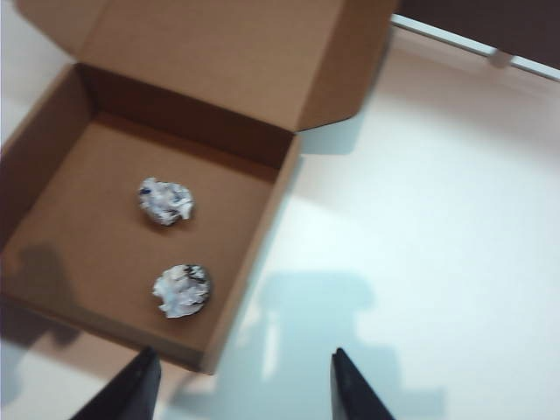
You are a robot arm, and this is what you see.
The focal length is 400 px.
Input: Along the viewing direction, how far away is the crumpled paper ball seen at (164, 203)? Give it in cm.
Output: Somewhere near 31.7 cm.
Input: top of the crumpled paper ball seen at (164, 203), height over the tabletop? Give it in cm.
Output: Its top is 3.3 cm up.
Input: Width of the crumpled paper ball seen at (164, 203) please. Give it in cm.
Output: Looks like 4.3 cm.
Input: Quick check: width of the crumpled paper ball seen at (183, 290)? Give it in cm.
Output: I'd put it at 3.6 cm.
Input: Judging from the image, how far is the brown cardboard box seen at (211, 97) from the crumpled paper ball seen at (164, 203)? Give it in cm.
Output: Straight line: 9.3 cm.
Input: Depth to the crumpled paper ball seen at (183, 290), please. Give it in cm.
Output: The depth is 29.5 cm.
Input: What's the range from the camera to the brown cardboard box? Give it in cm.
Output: The brown cardboard box sits about 32.1 cm away.
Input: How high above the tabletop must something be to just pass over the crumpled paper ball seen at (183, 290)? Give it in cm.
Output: Its top is 2.7 cm up.
